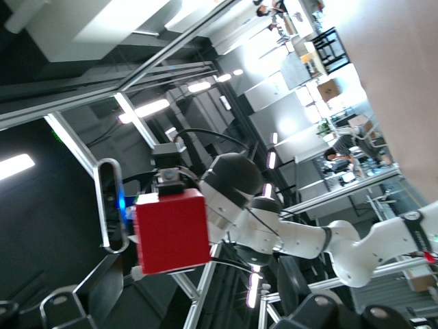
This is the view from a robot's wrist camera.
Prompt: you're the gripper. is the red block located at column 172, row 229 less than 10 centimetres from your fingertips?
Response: No

